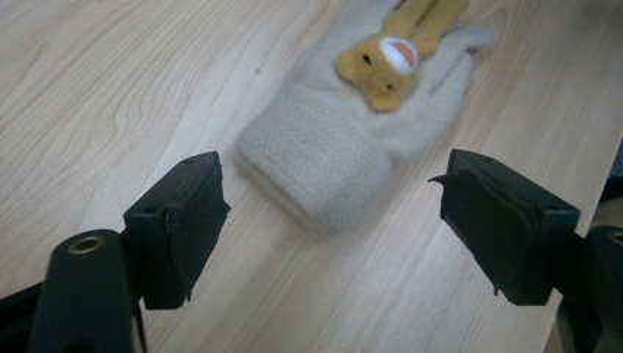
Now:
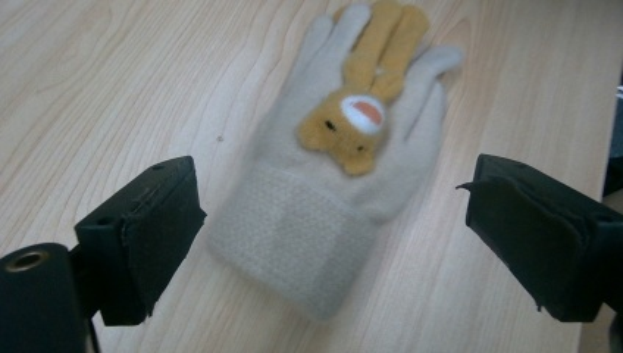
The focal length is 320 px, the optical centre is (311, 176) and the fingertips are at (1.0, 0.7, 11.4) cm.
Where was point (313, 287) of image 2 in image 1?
[327, 199]
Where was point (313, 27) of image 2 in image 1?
out of view
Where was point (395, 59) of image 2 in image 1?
[433, 24]
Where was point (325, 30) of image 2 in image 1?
out of view
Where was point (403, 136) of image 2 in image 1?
[429, 89]
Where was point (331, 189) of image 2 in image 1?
[358, 117]
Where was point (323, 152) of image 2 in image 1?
[356, 85]
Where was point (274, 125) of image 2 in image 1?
[314, 55]
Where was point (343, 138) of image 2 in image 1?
[376, 73]
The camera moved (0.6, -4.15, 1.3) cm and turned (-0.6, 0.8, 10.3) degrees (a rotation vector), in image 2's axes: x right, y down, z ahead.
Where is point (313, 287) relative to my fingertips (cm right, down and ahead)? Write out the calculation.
In image 1: (327, 199)
Lens distortion: small
Without the rotation = (327, 199) rotated by (0.6, -0.8, -10.3) degrees = (326, 193)
Shift in y = 193 − 287 = -94 px
Pixels from centre = 193 − 176 = 17 px
Depth = (focal length × move down − pixels from centre × move ahead) / shift = (320 × (-4.15) − 17 × 1.3) / (-94) = (-1328 − 22.1) / (-94) = -1350.1 / (-94) = 14.4 cm
Right of the camera = (x − centre x) × depth / focal length = (313 − 311) × 14.4 / 320 = 0.1 cm
Down from the camera = (y − centre y) × depth / focal length = (287 − 176) × 14.4 / 320 = 5.0 cm
Offset = (right, down, depth) − fingertips = (0.1, 5.0, 14.4) − (1.0, 0.7, 11.4) = (-0.9, 4.3, 3.0) cm
If I closed now, would that point be between the fingertips? no
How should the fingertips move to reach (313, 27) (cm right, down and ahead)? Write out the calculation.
In image 1: out of view, so can't triangulate
Estimated depth ≈ 21.9 cm
Right of the camera = (x − centre x) × depth / focal length = (313 − 311) × 21.9 / 320 = 0.1 cm
Down from the camera = (y − centre y) × depth / focal length = (27 − 176) × 21.9 / 320 = -10.2 cm
Offset = (right, down, depth) − fingertips = (0.1, -10.2, 21.9) − (1.0, 0.7, 11.4) = (-0.9, -10.9, 10.5) cm
If I closed now, would that point be between the fingertips? no
